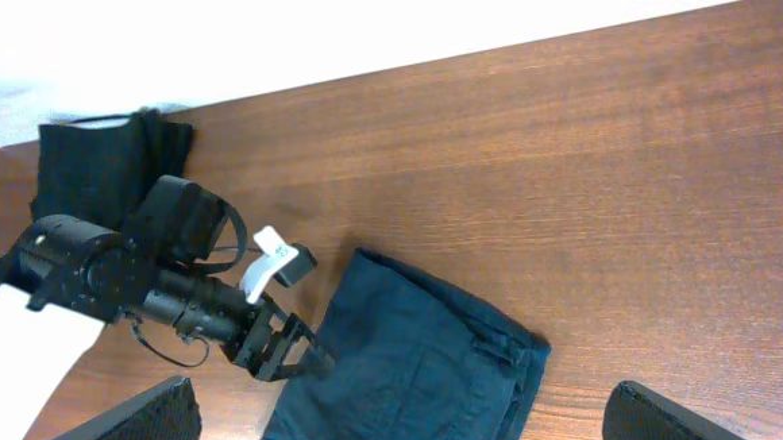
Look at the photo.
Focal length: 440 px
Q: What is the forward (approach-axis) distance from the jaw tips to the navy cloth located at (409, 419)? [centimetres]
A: roughly 28.1 cm
